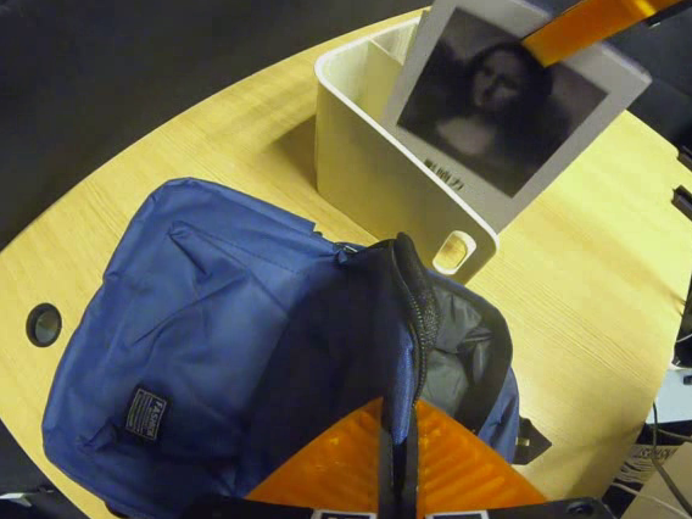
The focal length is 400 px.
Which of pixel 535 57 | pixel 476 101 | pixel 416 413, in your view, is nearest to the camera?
pixel 416 413

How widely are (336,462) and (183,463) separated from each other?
0.225 metres

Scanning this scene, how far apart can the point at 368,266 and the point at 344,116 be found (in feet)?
0.502

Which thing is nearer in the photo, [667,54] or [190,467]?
[190,467]

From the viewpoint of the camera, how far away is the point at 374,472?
9.1 cm

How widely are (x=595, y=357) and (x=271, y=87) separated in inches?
25.63

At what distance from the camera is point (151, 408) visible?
0.849ft

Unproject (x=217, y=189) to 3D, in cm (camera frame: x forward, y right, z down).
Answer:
(34.0, -11.9, -7.2)

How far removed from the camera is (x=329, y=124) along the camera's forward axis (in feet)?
1.161

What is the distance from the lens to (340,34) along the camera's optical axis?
2.015 ft

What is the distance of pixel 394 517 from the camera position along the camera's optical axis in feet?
0.234

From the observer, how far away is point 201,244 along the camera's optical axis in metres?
0.322

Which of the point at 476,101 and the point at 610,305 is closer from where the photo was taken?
the point at 476,101

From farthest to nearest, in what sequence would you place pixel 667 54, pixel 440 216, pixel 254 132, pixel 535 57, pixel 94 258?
pixel 667 54, pixel 254 132, pixel 94 258, pixel 440 216, pixel 535 57

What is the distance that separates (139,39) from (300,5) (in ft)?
0.836

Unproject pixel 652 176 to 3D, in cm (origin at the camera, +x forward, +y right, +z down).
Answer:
(58.4, 60.4, -18.8)

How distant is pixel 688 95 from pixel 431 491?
4.635 feet

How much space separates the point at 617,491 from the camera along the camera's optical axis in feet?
0.994

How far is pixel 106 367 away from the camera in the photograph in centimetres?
26.3

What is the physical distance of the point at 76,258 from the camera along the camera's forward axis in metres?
0.412

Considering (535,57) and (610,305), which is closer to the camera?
(535,57)

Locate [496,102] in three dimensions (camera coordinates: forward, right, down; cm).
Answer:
(25.5, 11.0, -13.4)

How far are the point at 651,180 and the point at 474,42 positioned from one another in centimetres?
61.5
